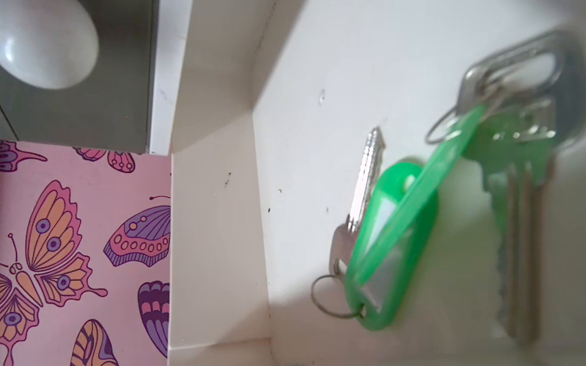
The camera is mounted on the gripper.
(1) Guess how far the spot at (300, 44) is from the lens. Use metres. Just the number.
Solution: 0.16
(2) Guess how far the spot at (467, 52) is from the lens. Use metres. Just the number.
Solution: 0.07
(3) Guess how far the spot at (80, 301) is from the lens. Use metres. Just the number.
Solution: 0.55
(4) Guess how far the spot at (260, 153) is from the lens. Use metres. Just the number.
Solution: 0.22
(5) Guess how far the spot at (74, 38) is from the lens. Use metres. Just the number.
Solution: 0.11
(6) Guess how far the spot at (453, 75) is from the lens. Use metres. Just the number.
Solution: 0.08
